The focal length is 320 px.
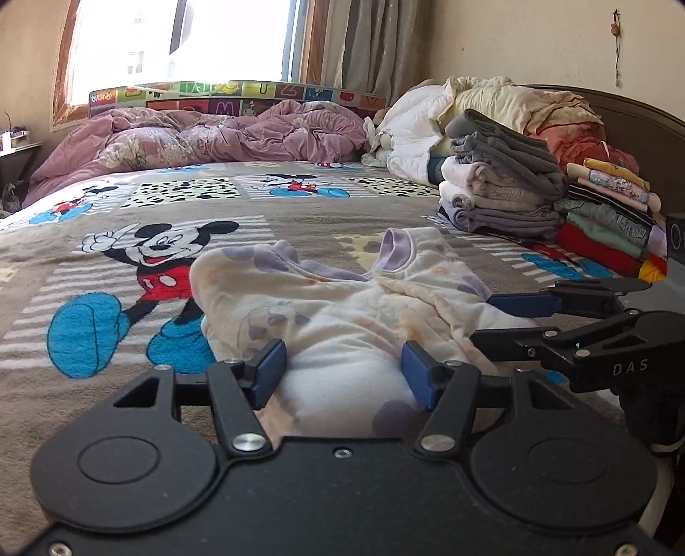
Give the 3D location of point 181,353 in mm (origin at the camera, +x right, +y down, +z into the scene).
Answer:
(-112, 54, 196)

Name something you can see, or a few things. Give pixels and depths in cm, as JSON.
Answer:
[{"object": "purple duvet", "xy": [223, 136], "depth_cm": 122.9}, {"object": "Mickey Mouse bedspread", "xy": [128, 256], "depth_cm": 32.4}]

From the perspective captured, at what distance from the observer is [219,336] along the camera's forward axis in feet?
0.50

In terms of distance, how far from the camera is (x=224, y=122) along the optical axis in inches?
51.66

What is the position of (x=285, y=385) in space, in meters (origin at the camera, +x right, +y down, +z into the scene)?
(-0.023, 0.044, 0.120)

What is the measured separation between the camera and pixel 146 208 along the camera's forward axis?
54.0cm

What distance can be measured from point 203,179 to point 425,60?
1.78m

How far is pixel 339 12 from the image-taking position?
55.52 inches

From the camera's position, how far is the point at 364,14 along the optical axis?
1424mm

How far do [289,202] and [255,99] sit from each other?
123.8cm

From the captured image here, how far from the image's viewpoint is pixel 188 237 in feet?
1.29

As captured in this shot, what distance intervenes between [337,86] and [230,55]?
0.66 metres

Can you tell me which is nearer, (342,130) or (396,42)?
(342,130)

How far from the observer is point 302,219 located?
1.644 feet

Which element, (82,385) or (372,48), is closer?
(82,385)

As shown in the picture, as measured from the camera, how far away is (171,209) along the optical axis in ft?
1.75

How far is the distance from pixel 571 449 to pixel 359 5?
6.954ft

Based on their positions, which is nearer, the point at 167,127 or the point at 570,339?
the point at 570,339
